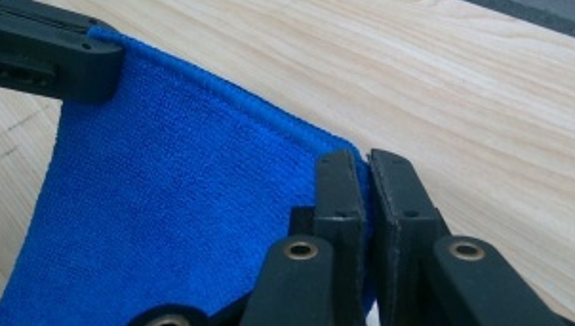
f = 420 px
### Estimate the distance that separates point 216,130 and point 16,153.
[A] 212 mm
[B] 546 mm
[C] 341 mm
[A]

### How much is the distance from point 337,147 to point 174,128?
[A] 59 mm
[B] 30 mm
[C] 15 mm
[A]

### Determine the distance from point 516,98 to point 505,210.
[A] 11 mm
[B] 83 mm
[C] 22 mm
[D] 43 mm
[B]

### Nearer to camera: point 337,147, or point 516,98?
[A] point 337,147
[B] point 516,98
[A]

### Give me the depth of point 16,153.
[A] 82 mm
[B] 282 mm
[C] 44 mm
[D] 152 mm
[B]

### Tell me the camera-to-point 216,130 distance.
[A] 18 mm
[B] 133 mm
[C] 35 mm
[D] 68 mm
[B]

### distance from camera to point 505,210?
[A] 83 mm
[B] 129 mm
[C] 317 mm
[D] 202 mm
[D]

